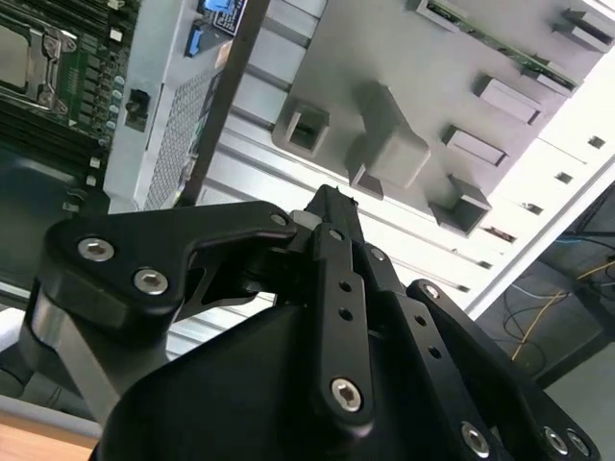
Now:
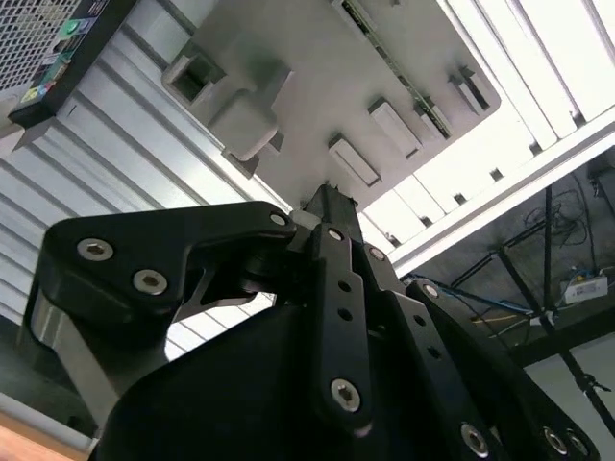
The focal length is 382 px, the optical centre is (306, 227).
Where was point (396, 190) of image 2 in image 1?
[523, 159]
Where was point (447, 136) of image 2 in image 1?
[571, 87]
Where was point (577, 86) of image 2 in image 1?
out of view
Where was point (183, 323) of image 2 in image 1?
hidden
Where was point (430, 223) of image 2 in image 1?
[569, 178]
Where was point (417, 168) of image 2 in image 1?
[540, 131]
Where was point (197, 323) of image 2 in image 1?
hidden
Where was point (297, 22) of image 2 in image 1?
[382, 41]
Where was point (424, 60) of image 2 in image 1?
[520, 23]
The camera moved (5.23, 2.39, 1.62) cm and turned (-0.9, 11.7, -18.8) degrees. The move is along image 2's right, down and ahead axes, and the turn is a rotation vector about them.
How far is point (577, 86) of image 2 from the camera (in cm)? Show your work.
Match in image 1: out of view, so can't triangulate
Depth by eye ≈ 31.9 cm
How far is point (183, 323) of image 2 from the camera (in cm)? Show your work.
Match in image 1: hidden, so can't triangulate
Depth by eye ≈ 49.1 cm
